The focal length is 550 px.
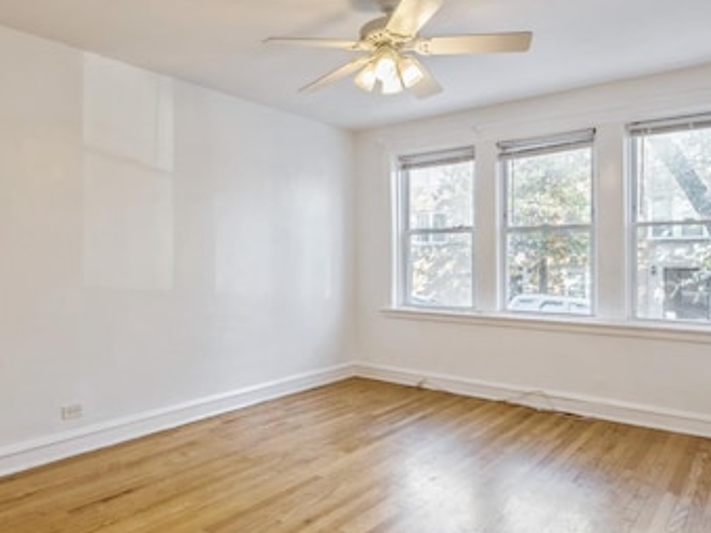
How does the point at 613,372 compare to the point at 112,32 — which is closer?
the point at 112,32

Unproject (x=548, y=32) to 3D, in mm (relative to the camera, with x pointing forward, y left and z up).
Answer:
(3441, -1073, 1357)

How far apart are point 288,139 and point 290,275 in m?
1.23

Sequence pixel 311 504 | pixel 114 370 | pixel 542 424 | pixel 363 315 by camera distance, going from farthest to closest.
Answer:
1. pixel 363 315
2. pixel 542 424
3. pixel 114 370
4. pixel 311 504

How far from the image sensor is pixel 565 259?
4.82m

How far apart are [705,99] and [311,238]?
308cm

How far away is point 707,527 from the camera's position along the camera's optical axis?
2.82 meters

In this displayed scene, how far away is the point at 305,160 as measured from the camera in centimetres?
515

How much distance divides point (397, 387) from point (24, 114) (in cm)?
388

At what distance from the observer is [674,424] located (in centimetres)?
431

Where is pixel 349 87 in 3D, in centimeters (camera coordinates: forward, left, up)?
(428, 9, 137)

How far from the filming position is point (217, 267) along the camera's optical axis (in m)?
4.25

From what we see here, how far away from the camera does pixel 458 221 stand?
5.36 metres

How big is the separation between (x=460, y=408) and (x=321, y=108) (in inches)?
109

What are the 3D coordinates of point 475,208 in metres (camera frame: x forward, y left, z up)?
(5.18, -1.00, 0.52)

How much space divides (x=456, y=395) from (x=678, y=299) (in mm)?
1823

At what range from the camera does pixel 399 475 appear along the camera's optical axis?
322 centimetres

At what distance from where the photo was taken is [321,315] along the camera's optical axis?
537cm

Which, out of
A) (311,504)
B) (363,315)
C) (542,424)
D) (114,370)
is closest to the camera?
(311,504)

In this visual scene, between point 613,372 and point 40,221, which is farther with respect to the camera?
point 613,372

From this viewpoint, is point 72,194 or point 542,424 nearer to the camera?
point 72,194

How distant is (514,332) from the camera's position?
496 centimetres

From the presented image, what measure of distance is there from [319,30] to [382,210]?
2.67 metres
